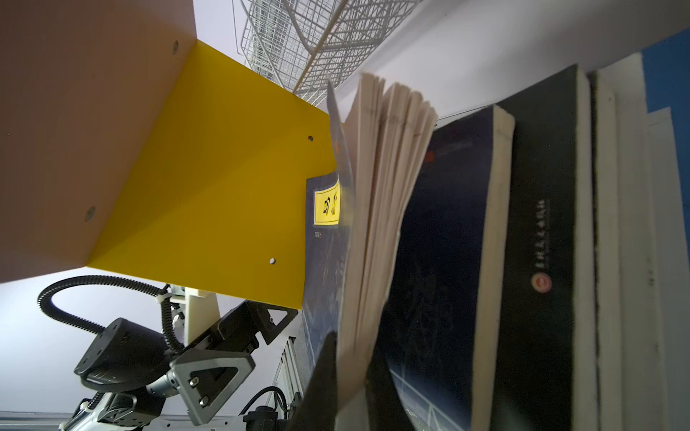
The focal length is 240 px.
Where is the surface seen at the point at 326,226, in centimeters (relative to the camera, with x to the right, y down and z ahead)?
(-1.9, 1.5, 21.2)

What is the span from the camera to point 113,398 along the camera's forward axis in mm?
332

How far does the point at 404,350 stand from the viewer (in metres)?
0.115

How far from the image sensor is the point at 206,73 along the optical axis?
0.226 metres

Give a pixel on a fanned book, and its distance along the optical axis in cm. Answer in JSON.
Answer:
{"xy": [388, 186], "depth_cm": 8.5}

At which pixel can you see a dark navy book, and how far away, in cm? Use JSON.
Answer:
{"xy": [448, 224], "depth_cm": 11.4}

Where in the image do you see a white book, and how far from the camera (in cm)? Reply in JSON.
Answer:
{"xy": [631, 224], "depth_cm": 9.0}

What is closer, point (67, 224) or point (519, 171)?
point (519, 171)

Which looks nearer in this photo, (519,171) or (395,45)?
(519,171)

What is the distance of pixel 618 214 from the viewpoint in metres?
0.092

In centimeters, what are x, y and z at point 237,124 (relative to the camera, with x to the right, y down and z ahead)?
(-10.8, -7.5, 23.4)

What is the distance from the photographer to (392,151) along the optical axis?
85 mm

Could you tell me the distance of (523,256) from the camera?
9.4 cm

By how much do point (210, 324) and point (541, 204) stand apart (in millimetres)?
359

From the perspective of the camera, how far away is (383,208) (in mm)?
85

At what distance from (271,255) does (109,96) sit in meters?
0.155

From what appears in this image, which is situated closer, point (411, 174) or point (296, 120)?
point (411, 174)

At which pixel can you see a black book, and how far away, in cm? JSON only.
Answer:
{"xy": [548, 224], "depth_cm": 9.0}

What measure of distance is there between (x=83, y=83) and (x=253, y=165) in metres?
0.129

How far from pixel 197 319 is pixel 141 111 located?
22.8 centimetres

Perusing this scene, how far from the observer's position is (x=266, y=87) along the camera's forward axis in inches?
9.85
